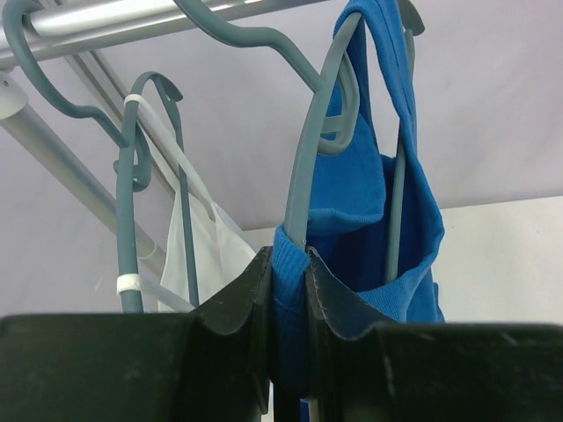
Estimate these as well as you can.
- camera range to point (173, 285) (centimeters): 31.6
- greater camera distance (point (476, 139), the white garment located at (208, 251)): point (476, 139)
- farther from lens, point (67, 271) or point (238, 211): point (238, 211)
